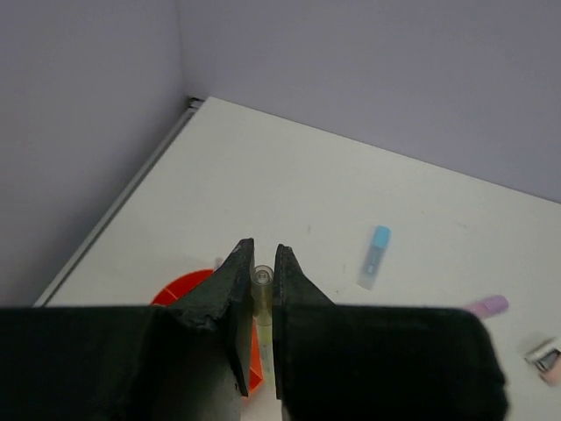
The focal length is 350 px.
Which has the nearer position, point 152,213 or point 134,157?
point 152,213

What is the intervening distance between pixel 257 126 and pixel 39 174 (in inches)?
15.89

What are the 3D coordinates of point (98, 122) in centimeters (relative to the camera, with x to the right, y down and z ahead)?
(-27.5, -13.8, 51.5)

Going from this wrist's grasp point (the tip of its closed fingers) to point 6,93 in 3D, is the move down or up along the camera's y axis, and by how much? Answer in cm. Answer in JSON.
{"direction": "up", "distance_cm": 14.5}

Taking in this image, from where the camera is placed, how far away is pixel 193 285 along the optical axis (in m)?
0.41

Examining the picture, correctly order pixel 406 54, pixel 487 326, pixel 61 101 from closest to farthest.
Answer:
pixel 61 101, pixel 487 326, pixel 406 54

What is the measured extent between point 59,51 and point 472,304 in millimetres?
666

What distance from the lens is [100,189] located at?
22.12 inches

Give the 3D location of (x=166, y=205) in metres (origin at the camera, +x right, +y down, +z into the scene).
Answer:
(-0.189, -0.013, 0.567)

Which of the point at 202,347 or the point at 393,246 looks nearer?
the point at 202,347

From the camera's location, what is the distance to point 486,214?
652 millimetres

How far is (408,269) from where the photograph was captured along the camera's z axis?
55.4cm

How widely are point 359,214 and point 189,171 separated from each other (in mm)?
313

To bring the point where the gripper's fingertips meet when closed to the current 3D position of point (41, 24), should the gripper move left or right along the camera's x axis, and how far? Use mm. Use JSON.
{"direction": "left", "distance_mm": 259}

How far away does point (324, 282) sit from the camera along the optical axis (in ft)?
1.71

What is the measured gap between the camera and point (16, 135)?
0.39 m

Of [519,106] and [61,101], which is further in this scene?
[519,106]

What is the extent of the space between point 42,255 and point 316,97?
1.753ft

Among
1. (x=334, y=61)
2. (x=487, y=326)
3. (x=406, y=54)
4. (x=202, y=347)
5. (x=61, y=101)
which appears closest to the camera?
(x=202, y=347)

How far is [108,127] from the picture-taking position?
541 mm

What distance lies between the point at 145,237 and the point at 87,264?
87 millimetres

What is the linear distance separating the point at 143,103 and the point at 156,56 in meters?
0.09

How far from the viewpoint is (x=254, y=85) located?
69.6 centimetres

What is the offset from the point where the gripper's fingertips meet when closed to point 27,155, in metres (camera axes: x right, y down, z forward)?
(-0.300, -0.087, 0.262)

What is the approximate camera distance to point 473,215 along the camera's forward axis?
646 mm

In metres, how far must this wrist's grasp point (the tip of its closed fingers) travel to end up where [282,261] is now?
0.03

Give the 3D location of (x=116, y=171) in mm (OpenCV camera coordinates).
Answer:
(-284, -73, 591)
